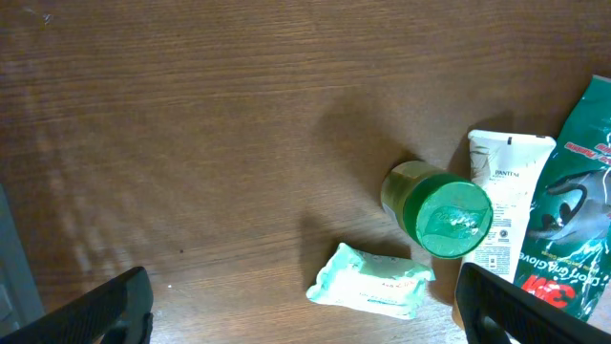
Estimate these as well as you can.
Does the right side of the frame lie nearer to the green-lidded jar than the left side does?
yes
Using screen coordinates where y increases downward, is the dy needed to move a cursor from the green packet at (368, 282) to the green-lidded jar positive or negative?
negative
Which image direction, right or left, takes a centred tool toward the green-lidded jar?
right
